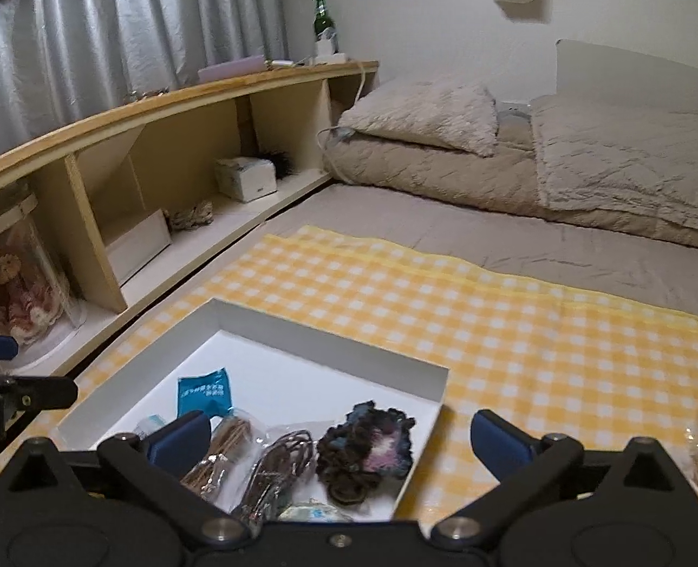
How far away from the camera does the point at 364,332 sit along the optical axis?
0.519 m

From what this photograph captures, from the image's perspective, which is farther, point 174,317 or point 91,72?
point 91,72

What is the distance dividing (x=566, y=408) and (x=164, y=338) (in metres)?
0.466

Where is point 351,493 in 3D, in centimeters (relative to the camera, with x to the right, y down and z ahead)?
(0.2, 16.9, 29.5)

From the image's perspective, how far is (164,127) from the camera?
0.794 m

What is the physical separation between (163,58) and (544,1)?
103.7 cm

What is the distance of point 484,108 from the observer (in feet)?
2.942

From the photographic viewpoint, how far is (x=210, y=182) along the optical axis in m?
0.975

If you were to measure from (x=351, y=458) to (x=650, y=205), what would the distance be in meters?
0.807

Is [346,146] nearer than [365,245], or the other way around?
[365,245]

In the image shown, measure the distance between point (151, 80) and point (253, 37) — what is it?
1.312 feet

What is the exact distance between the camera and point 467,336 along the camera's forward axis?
504 millimetres

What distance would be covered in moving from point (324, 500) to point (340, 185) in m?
0.828

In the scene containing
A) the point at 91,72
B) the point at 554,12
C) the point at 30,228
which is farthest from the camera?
the point at 554,12

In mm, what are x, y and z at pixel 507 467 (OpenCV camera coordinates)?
(45, 51, 99)

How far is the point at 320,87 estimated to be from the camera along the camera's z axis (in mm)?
932

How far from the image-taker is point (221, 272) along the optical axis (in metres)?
0.652

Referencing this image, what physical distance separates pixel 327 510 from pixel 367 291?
35.5 centimetres

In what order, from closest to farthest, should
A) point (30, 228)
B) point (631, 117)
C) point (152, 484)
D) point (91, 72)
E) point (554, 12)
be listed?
point (152, 484) < point (30, 228) < point (91, 72) < point (631, 117) < point (554, 12)

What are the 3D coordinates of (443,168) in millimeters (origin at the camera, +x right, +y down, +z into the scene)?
(213, -264, 877)

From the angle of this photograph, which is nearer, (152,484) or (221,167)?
(152,484)

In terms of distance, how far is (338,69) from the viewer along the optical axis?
96.3 centimetres

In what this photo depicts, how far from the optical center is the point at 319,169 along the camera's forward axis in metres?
1.041
